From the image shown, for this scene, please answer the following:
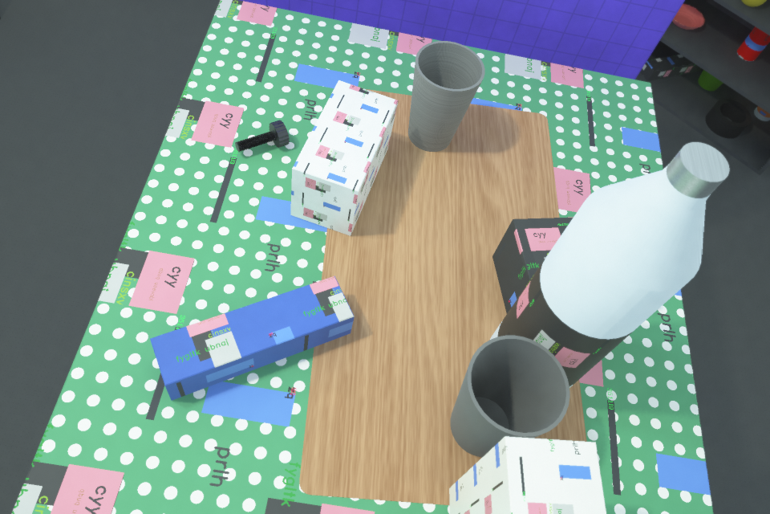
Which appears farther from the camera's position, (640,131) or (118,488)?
(640,131)

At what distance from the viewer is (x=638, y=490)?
1.930ft

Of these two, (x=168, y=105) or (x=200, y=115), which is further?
(x=168, y=105)

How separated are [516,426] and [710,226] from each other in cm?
131.5

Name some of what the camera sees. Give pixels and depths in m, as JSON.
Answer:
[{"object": "cup", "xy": [508, 394], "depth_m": 0.587}]

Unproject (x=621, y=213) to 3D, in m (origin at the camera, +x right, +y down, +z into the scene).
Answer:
(0.152, -0.028, 0.413)

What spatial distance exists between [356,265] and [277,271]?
8.2 cm

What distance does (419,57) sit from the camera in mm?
688

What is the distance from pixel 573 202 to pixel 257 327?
1.318ft

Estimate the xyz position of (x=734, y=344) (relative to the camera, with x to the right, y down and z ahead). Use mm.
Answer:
(806, 203, 1480)

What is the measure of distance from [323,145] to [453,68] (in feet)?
0.63

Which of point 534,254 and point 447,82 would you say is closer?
point 534,254

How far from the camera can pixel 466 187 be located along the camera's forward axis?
29.28 inches

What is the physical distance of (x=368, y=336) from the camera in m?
0.63

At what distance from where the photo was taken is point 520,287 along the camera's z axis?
0.62 m

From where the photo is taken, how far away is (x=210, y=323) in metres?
0.57

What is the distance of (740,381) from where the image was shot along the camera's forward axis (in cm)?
143.3

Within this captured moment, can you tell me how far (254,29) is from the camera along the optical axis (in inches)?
32.70
